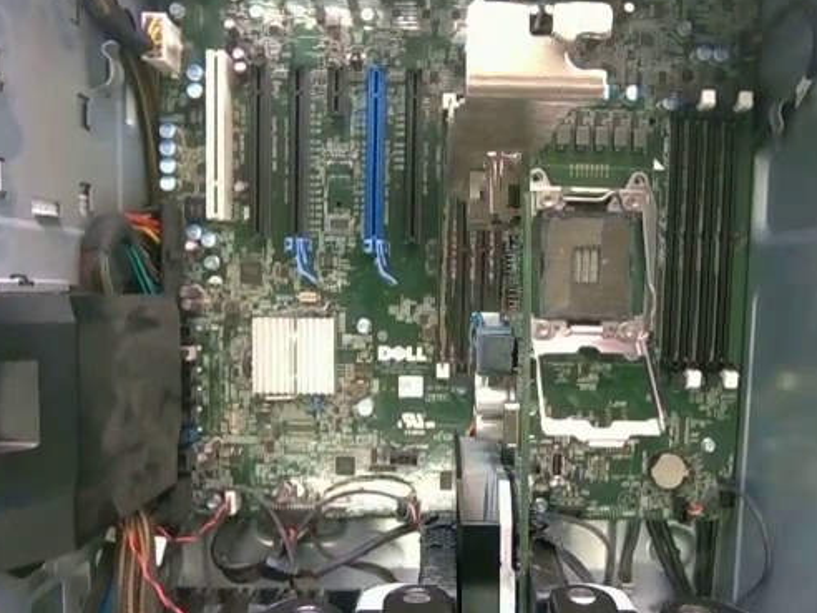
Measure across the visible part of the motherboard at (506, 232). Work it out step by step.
Real span ≈ 31.0 cm
Edges: (171, 218), (745, 242)
Span in the image = √((745 - 171)² + (242 - 218)²) = 575 px
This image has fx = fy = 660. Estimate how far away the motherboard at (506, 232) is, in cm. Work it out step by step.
Depth = focal length · real span / span in the image = 660 · 31.0 / 575 = 35.6 cm
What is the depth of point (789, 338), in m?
0.323
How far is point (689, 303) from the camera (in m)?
0.361
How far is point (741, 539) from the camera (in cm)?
36.4
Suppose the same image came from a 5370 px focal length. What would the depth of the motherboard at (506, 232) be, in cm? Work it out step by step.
Depth = focal length · real span / span in the image = 5370 · 31.0 / 575 = 289.5 cm
